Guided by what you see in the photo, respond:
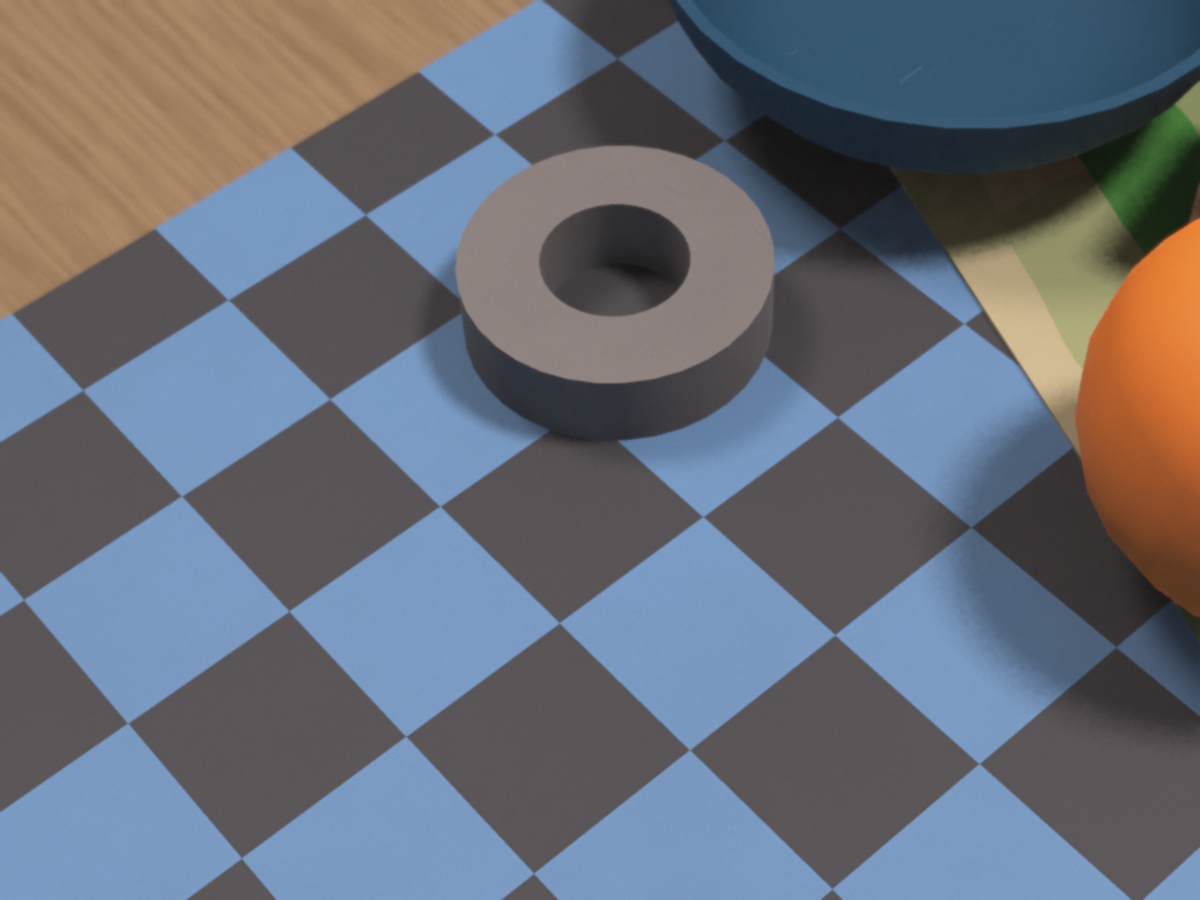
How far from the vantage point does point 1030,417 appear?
449mm

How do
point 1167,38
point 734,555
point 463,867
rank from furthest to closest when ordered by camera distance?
point 1167,38, point 734,555, point 463,867

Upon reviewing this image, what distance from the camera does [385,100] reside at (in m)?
0.51

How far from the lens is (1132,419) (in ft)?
1.24

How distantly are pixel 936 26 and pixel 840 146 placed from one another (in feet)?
0.23

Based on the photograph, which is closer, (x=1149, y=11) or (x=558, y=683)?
(x=558, y=683)

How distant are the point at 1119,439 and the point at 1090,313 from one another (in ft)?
0.29

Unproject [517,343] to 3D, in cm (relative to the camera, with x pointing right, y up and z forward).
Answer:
(-1.7, 2.2, 44.2)

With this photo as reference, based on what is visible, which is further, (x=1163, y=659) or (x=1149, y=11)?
(x=1149, y=11)

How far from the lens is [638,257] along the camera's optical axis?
18.78 inches

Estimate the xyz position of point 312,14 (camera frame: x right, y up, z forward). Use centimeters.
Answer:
(-25.3, 38.3, 190.2)

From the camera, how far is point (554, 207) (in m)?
0.47

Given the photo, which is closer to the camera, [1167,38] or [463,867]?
[463,867]

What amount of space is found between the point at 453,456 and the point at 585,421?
29 millimetres

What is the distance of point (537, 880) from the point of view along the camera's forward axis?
39.0 cm

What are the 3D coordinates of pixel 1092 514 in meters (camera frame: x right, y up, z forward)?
(0.099, -0.013, 0.434)

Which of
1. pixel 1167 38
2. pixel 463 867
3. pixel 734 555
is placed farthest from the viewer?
pixel 1167 38

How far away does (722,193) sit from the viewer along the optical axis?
0.47 meters

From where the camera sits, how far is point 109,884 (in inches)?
15.45

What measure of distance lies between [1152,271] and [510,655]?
0.460 ft

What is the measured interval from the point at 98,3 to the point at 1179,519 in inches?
66.58

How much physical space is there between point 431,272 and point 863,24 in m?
0.12

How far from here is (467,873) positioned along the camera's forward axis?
0.39m
